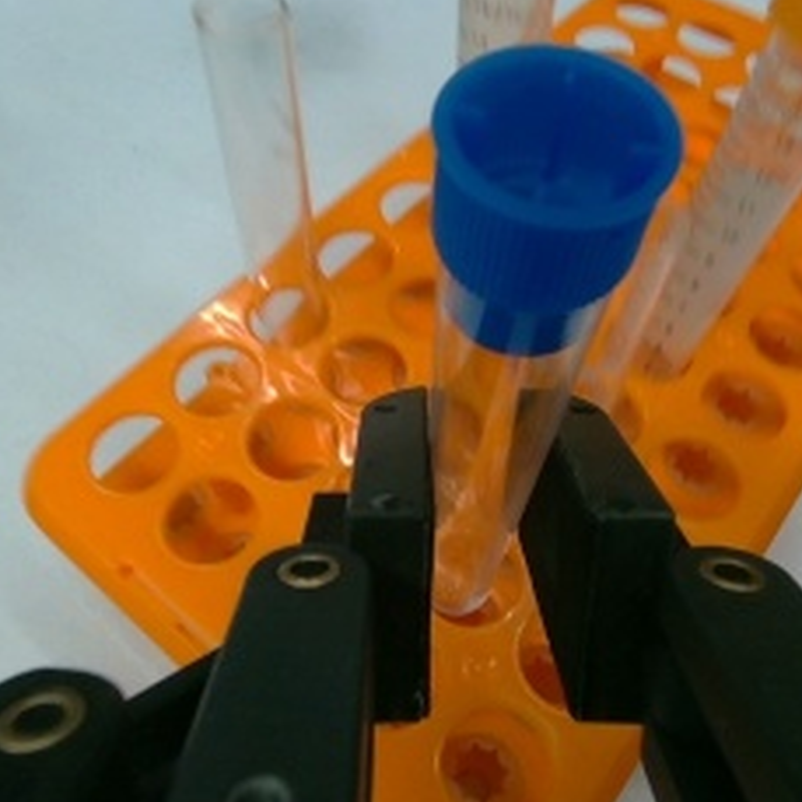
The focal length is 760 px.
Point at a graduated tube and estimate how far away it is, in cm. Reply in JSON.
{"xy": [243, 15], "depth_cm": 11.9}
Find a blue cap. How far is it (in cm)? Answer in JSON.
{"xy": [555, 131], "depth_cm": 5.4}
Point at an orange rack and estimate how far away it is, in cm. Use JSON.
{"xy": [173, 478], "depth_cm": 14.9}
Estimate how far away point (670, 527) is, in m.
0.071
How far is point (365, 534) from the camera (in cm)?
7.2
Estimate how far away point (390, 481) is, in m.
0.078
